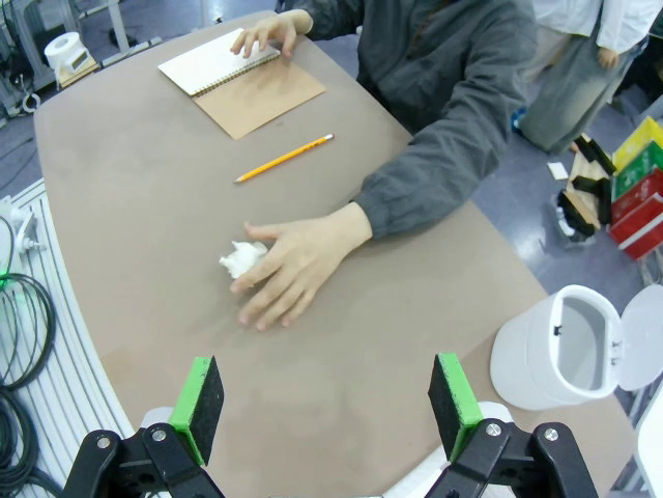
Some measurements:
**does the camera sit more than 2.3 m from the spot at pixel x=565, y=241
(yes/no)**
No.

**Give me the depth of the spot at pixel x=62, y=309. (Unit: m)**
I'd estimate 0.55 m.

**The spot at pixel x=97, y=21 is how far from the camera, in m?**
About 2.08 m.

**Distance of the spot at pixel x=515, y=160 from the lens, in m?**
About 1.91 m from the camera.

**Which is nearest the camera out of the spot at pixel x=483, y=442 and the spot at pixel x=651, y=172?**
The spot at pixel x=483, y=442, by the look of it.

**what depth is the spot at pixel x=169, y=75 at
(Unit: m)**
The spot at pixel x=169, y=75 sits about 0.62 m away.

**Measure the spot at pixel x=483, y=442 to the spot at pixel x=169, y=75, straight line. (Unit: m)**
Approximately 0.76 m.

